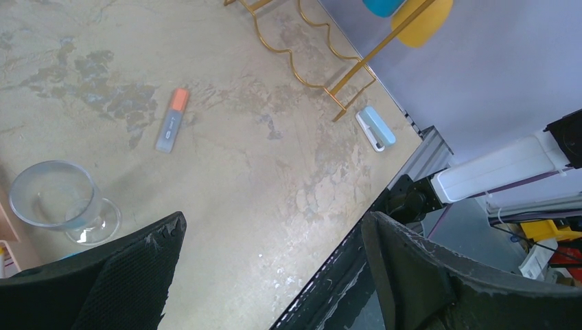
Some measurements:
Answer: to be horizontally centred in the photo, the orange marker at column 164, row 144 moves right.
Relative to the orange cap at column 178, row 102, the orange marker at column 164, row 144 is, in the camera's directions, 14 millimetres to the left, 73 millimetres down and 23 millimetres back.
